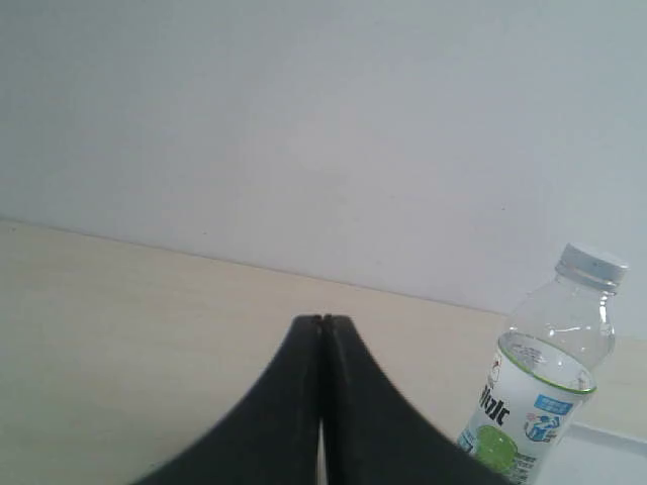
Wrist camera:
Gripper-view vertical move to the bottle at <536, 395>:
down
the bottle at <536, 395> lateral side relative to the gripper:
right
the bottle at <536, 395> along-axis offset from the jaw tips:
0.18 meters
